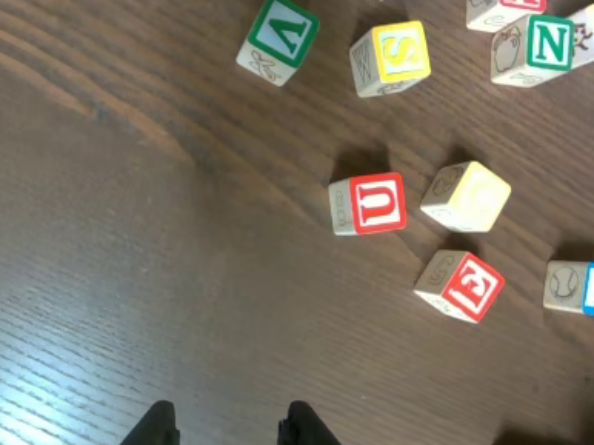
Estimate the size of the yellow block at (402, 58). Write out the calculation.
True size ≈ 3.0 cm
Opposite edges: (397, 23), (406, 80)
Size in pixels = sqrt((406 - 397)^2 + (80 - 23)^2) = 58 px
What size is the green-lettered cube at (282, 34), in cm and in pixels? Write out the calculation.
True size ≈ 3.8 cm
Opposite edges: (262, 75), (296, 7)
Size in pixels = sqrt((296 - 262)^2 + (75 - 7)^2) = 76 px
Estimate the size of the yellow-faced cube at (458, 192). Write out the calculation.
True size ≈ 3.8 cm
Opposite edges: (436, 179), (497, 215)
Size in pixels = sqrt((497 - 436)^2 + (215 - 179)^2) = 71 px
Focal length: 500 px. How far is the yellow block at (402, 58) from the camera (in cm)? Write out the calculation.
Depth = focal length * true size / size in pixels = 500 * 3.0 / 58 = 25.9 cm
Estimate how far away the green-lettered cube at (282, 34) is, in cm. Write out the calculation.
Depth = focal length * true size / size in pixels = 500 * 3.8 / 76 = 25.0 cm
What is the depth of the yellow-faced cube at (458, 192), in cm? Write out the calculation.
Depth = focal length * true size / size in pixels = 500 * 3.8 / 71 = 26.8 cm
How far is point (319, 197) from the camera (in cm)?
29.1
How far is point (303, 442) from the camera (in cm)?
7.5
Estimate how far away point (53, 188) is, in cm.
26.7
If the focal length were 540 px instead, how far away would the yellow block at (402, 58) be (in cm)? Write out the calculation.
Depth = focal length * true size / size in pixels = 540 * 3.0 / 58 = 27.9 cm
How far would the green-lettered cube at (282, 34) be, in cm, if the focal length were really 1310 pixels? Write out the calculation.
Depth = focal length * true size / size in pixels = 1310 * 3.8 / 76 = 65.5 cm
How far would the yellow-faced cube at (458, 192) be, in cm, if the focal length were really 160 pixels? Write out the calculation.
Depth = focal length * true size / size in pixels = 160 * 3.8 / 71 = 8.6 cm
